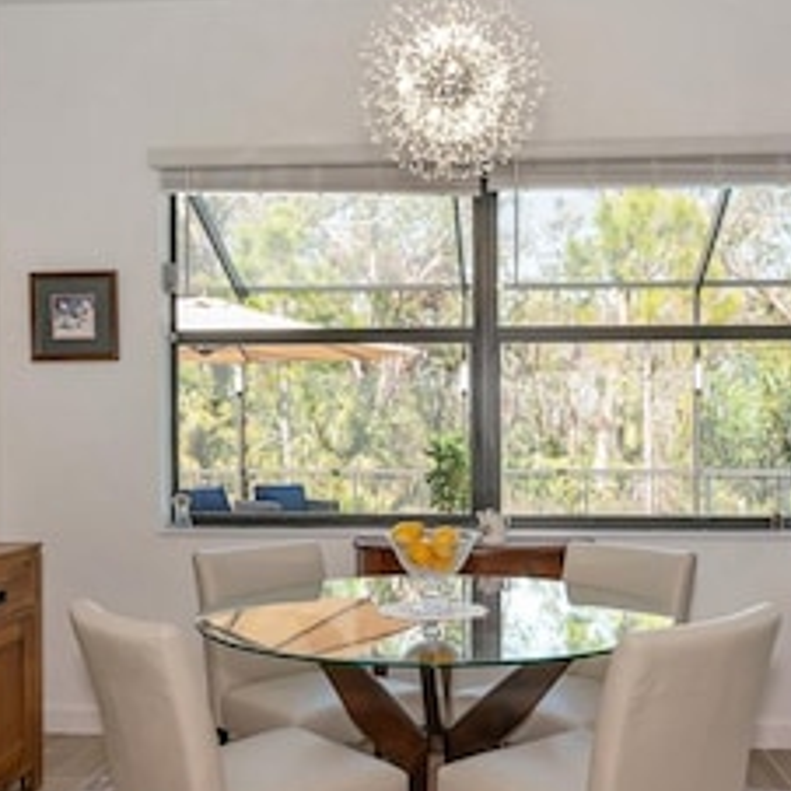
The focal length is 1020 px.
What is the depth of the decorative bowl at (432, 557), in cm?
272.1
